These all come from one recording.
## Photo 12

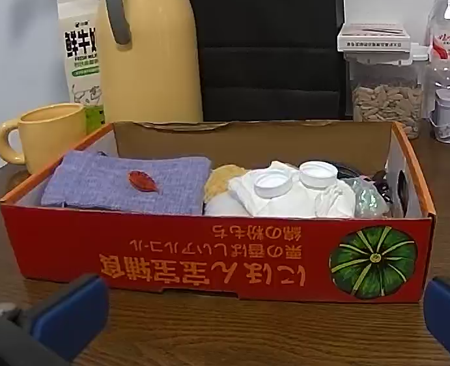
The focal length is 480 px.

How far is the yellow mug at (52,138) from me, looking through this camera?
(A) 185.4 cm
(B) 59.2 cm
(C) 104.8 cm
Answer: B
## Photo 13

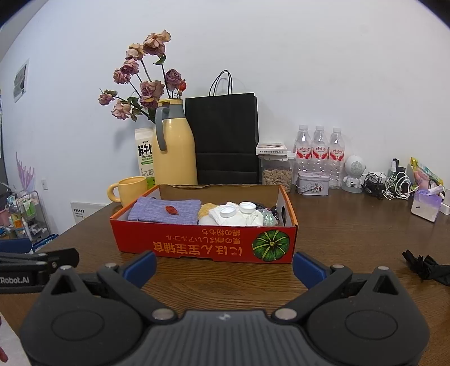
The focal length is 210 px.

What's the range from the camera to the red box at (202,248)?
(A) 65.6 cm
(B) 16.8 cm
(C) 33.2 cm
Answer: C
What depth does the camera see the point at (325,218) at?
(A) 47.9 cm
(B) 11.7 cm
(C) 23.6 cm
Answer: A
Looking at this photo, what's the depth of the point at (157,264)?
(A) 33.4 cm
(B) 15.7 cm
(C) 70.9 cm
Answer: A
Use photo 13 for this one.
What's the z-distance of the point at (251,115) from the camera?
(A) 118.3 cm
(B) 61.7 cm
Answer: B
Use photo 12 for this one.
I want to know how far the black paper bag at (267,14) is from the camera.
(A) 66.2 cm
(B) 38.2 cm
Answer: A
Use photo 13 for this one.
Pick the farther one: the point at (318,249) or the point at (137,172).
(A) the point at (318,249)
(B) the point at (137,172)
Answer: B
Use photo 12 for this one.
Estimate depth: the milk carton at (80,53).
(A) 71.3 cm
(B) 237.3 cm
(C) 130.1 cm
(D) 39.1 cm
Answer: A
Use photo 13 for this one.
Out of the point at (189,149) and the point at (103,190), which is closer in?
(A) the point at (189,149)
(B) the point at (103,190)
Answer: A
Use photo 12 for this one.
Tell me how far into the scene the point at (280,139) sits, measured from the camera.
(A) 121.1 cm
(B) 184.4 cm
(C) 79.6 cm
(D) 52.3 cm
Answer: D
